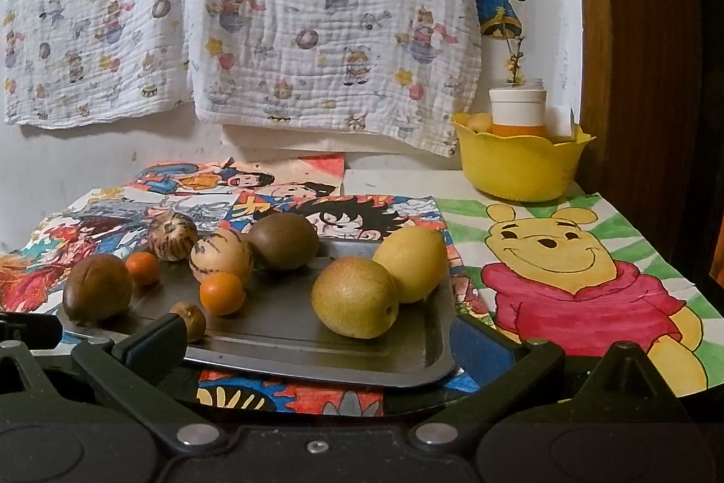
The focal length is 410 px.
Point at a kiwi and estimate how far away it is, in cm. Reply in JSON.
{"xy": [281, 240], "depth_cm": 35.7}
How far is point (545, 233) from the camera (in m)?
0.43
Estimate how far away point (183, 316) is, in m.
0.26
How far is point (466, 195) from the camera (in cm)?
56.0
